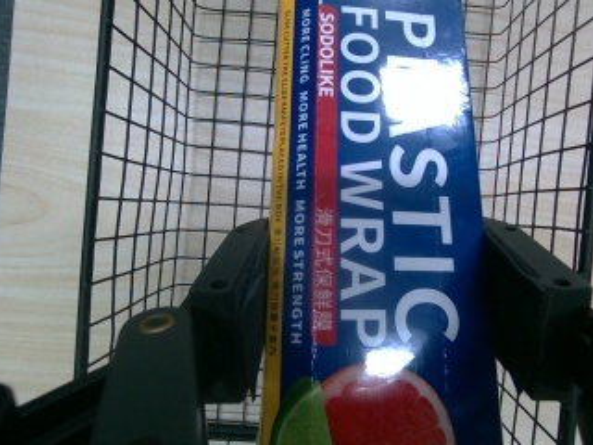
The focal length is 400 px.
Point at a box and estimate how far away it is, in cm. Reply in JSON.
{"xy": [380, 373], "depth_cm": 7.4}
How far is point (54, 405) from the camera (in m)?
0.062
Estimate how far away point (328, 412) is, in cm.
7.1
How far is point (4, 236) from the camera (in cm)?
18.8
